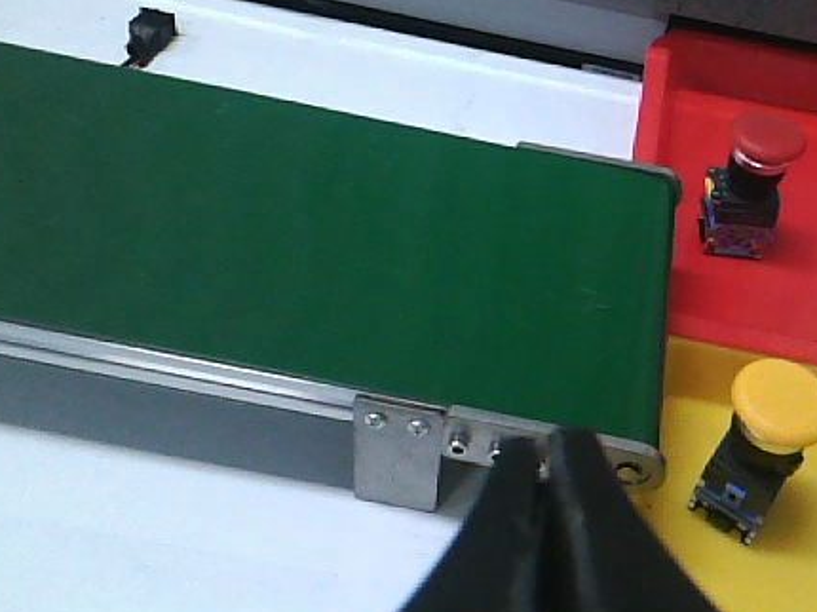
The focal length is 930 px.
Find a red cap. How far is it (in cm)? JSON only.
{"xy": [768, 139], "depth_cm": 45.4}
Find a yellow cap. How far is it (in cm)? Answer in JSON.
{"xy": [781, 401], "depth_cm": 34.3}
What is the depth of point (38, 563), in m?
0.345
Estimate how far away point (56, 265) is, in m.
0.352
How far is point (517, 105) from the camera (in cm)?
58.0
